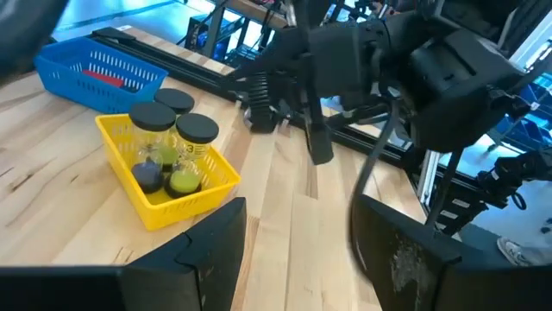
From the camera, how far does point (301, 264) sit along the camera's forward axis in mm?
340

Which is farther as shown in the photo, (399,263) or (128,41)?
(128,41)

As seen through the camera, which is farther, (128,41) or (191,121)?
(128,41)

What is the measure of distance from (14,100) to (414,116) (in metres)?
0.49

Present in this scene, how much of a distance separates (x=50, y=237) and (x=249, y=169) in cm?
25.8

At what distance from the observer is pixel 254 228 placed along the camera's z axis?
1.168 feet

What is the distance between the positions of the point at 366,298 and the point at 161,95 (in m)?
0.34

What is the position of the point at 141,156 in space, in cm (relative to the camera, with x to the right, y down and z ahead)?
(-15.9, -0.1, 32.4)

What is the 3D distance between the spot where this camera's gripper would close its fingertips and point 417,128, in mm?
145

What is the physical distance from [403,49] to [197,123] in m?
0.21

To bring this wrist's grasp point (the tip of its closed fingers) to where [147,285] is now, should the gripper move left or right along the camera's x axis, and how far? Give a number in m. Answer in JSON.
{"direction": "left", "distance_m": 0.028}

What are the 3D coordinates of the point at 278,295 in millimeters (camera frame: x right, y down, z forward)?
(0, 147, 298)

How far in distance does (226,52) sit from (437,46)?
8.665ft

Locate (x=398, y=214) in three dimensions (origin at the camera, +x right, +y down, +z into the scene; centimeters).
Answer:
(3.8, 1.8, 8.7)

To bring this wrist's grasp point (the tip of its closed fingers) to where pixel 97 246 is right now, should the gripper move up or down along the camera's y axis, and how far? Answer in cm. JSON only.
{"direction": "down", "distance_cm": 6.6}

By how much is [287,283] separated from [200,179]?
6.43 inches

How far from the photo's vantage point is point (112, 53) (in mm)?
467

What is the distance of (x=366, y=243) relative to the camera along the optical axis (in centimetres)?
9.3

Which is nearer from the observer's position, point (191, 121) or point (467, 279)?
point (467, 279)

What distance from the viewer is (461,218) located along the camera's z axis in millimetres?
702

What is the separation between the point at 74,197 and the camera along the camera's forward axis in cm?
29.7

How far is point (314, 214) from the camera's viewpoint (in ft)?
1.38

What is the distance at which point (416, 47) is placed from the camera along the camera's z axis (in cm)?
22.4

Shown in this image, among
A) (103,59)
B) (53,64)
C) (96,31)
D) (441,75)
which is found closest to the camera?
(441,75)

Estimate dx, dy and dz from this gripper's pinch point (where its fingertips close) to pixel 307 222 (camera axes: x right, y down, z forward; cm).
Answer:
(3.2, 7.3, 29.1)

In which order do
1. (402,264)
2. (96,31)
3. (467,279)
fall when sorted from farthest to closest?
(96,31) → (402,264) → (467,279)

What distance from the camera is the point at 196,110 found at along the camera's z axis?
0.52 metres
